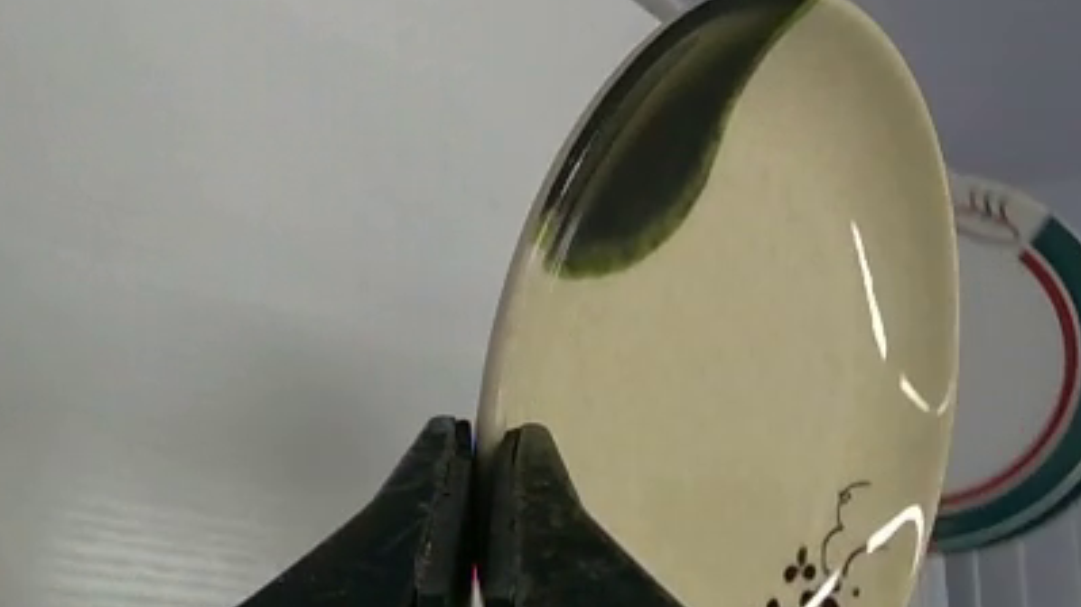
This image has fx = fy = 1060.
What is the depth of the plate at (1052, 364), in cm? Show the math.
Physical size ≈ 16.0 cm
Opposite edges: (1032, 528), (1046, 209)
Size in pixels = sqrt((1046 - 1032)^2 + (528 - 209)^2) = 319 px
Distance from the camera = focal length * physical size / size in pixels = 1060 * 16.0 / 319 = 53.2 cm
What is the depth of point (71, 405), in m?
0.31
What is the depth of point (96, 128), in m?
0.33
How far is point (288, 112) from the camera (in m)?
0.40
